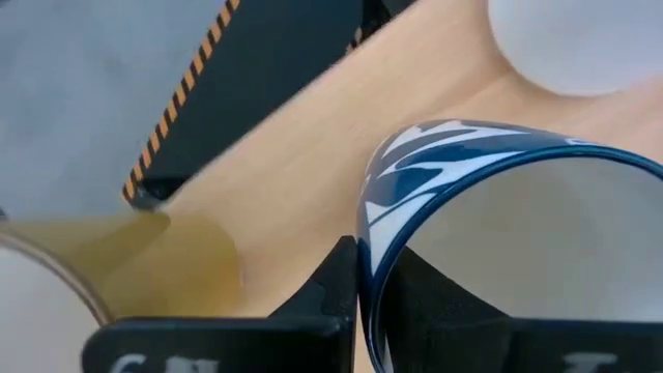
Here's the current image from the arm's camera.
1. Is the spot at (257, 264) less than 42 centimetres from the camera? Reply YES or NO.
YES.
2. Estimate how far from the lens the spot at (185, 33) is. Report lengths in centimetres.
131.1 centimetres.
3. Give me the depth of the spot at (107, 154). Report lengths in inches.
52.9 inches.
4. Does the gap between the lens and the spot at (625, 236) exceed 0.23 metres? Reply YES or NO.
NO.
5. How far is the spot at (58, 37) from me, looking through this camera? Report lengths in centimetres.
132.5 centimetres.
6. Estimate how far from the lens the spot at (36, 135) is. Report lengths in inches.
52.9 inches.
